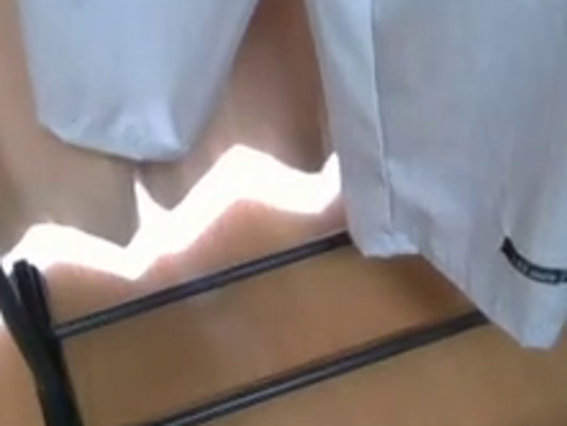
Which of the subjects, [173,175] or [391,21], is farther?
[173,175]

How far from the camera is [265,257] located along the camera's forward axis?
0.993 meters

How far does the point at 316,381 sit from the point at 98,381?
24.6 centimetres

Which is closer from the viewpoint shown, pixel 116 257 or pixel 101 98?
pixel 101 98

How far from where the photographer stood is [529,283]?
0.625 metres

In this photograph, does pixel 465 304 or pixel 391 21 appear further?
pixel 465 304

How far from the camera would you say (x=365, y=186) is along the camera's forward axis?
0.716 meters

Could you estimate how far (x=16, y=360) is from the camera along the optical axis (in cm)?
94.1

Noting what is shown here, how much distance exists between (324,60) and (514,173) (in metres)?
0.171

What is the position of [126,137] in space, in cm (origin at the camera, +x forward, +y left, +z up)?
(79.8, 15.1, 7.2)

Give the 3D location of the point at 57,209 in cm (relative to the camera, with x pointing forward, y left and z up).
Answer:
(100.2, 27.5, 0.5)

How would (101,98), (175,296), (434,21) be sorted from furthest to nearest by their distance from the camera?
(175,296), (101,98), (434,21)

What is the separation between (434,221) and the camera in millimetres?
680

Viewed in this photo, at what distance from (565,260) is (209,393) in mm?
457

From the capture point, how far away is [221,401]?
0.909 meters

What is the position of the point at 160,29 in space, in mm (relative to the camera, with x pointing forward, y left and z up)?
(712, 106, 152)

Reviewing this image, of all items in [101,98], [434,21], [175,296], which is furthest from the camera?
[175,296]

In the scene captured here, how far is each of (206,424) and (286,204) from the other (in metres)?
0.304

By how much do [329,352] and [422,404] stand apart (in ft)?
0.382

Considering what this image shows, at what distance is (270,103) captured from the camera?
974 mm

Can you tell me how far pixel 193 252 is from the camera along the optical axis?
3.394 ft

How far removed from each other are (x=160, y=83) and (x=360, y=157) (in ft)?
0.634

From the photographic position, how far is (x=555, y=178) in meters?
0.554
